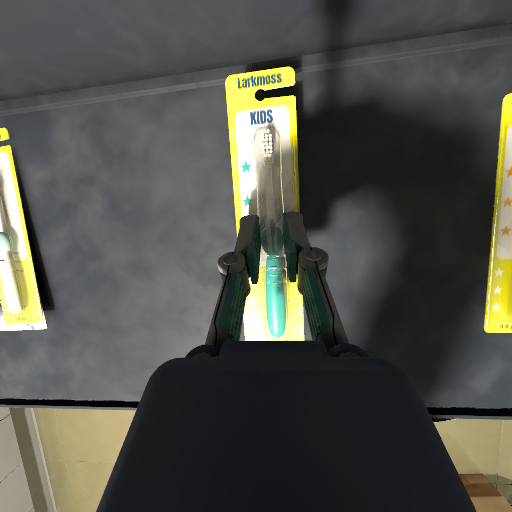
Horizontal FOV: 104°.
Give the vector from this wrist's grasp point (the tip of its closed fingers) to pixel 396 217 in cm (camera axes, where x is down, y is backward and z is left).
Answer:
(-2.6, -5.3, -12.3)

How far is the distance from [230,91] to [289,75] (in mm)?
43

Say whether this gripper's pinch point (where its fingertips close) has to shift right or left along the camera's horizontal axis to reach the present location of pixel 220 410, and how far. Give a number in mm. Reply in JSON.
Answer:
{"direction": "left", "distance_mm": 19}

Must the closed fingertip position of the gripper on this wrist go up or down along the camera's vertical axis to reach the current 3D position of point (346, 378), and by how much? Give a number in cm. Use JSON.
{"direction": "down", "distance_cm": 4.0}

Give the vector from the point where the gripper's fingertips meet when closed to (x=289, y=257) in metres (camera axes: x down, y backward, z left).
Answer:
(0.012, 0.028, -0.007)

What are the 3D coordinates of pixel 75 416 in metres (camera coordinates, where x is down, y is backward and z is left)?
(1.197, -1.482, 1.347)

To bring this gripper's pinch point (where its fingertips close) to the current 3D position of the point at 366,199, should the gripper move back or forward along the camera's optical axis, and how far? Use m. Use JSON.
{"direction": "forward", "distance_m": 0.053}

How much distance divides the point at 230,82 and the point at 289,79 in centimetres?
4.2

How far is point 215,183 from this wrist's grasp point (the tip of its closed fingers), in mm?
103

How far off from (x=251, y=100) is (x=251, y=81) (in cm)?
1.2

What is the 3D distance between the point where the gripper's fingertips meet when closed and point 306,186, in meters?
0.089

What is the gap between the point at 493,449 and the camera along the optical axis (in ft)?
4.005

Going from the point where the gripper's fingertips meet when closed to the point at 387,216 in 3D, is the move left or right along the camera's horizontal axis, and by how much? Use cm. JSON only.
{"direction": "right", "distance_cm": 11.5}

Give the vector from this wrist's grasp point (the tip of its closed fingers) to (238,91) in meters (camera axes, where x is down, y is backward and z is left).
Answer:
(-0.109, -0.009, 0.023)

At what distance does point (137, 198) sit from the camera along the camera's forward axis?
20.9cm

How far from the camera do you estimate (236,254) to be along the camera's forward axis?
4.24 inches

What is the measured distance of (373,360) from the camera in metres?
0.052

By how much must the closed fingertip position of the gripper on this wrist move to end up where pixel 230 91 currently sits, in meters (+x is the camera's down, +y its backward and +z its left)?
(-0.109, -0.010, 0.029)

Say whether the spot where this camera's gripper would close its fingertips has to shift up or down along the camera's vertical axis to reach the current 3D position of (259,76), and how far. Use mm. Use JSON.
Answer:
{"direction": "up", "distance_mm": 118}

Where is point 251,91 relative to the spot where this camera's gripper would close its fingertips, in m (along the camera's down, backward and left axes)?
(-0.108, -0.009, 0.014)
